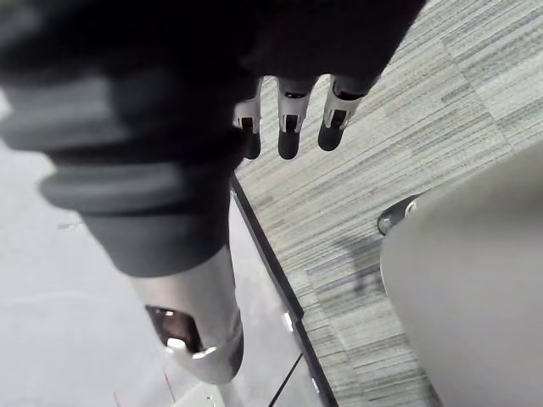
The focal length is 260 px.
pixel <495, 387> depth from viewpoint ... 12.1 centimetres
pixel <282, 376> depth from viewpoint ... 53.5 centimetres
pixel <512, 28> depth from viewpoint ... 48.0 centimetres
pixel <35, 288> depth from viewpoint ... 25.8 centimetres
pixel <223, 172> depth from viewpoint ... 6.1 centimetres
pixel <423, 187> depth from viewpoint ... 53.3 centimetres
